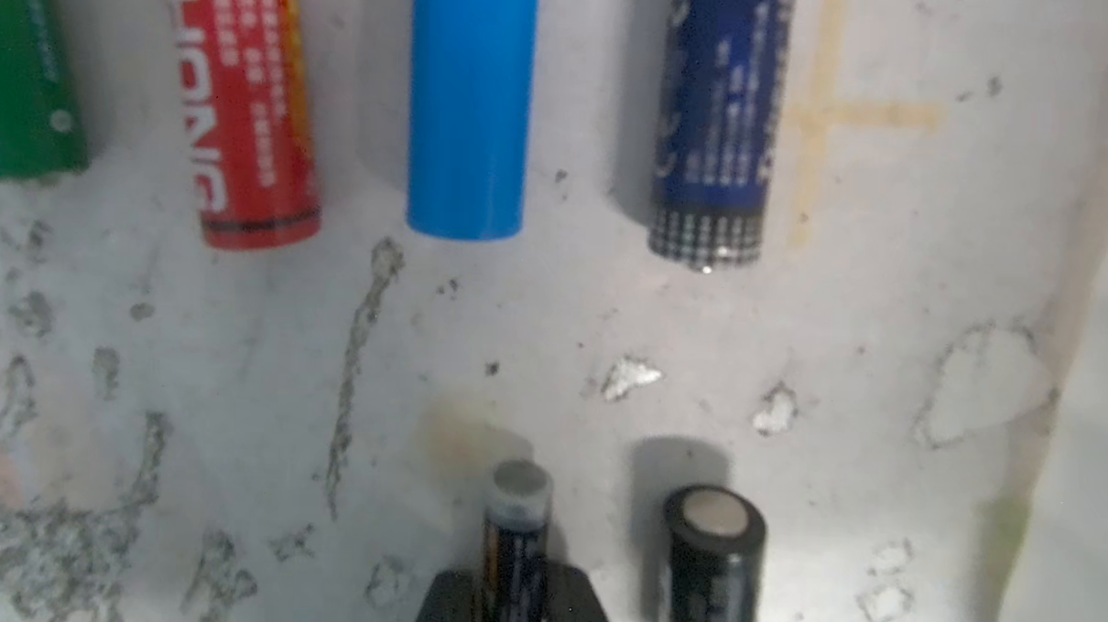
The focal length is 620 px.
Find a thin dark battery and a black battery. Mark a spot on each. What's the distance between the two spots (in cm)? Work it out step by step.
Thin dark battery: pixel (514, 534), depth ~ 8.4 cm
Black battery: pixel (710, 591), depth ~ 8.3 cm
Offset across the image ~ 2.7 cm
Depth offset = 8.4 - 8.3 = 0.1 cm
Distance = sqrt(offset across the image**2 + depth offset**2) = sqrt(2.7**2 + 0.1**2) = 2.7 cm
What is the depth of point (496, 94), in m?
0.07
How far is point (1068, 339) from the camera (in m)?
0.09
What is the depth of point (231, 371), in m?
0.08
